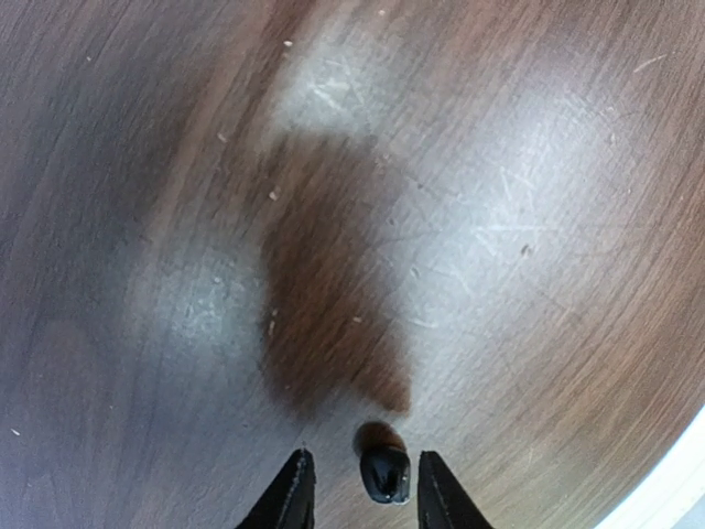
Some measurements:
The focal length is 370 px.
Operator: Please tell me the depth of the spot at (509,316) as seen from the camera. (in millimetres) Return JSON.
Robot: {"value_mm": 99}
Operator: Work out how far the spot at (292,111) is from the camera's viewpoint. (in millimetres) Return JSON.
Robot: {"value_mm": 77}
Operator: How far away does the spot at (364,481) sit from the point where this was shot? (in millimetres) Return JSON.
Robot: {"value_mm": 105}
Operator: So how far away from us is the spot at (445,237) in this picture? (in millimetres) Return JSON.
Robot: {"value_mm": 90}
Operator: Please give distance of the spot at (292,111) from the spot at (348,197). (in millimetres) Return JSON.
Robot: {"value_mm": 24}
Operator: Camera-to-spot at (597,52) range? (in millimetres) Return JSON.
Robot: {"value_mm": 77}
